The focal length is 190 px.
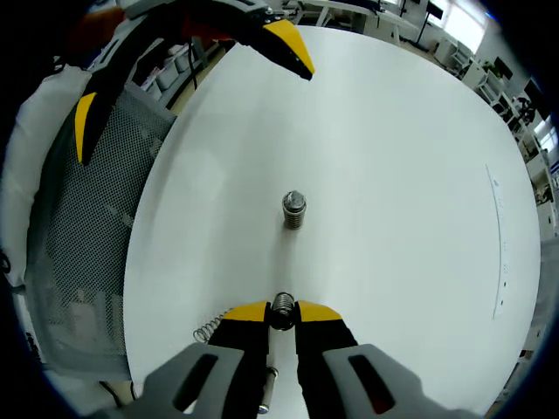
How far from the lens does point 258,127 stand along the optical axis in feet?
0.675

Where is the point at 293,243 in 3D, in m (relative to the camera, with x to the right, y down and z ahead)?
(0.010, 0.025, 0.167)

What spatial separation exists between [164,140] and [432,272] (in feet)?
1.271

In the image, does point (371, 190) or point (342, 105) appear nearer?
point (371, 190)

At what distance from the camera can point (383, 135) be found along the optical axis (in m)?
0.197

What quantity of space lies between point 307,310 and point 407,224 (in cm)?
14.6

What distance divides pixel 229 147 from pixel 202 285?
15.5cm

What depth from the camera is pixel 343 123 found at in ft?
0.665

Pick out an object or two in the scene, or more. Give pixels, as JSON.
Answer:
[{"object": "grey mesh chair", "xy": [96, 218]}]

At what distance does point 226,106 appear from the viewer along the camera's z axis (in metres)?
0.222

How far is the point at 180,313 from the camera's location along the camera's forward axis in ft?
0.495

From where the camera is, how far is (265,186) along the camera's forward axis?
183 millimetres

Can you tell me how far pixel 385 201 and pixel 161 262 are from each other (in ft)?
0.825

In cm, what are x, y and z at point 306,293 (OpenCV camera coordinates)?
(2.1, 6.9, 15.3)

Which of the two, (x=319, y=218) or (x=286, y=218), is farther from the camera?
(x=319, y=218)

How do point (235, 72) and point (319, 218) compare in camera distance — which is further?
point (235, 72)

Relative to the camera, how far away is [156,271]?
0.164m

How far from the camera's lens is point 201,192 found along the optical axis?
7.31 inches
